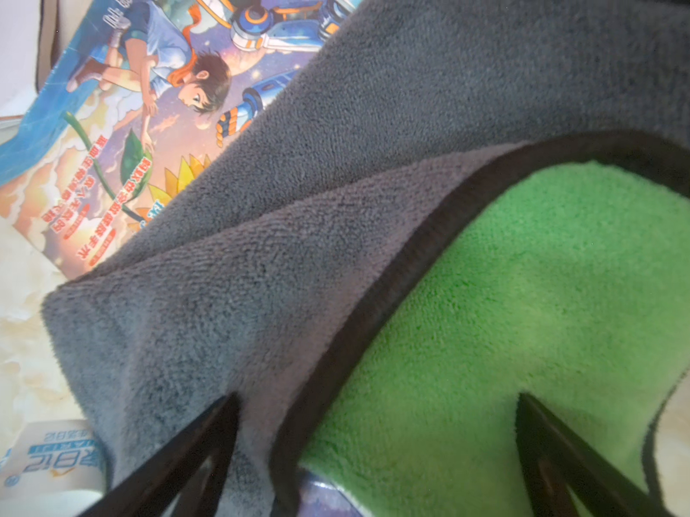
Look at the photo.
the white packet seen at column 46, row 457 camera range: 140 mm
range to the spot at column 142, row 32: 150 mm
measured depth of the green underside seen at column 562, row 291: 91 mm
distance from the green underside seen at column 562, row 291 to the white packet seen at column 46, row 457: 219 mm
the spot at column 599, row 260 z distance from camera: 86 mm
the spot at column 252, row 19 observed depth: 134 mm
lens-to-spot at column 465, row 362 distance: 99 mm
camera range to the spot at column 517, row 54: 89 mm
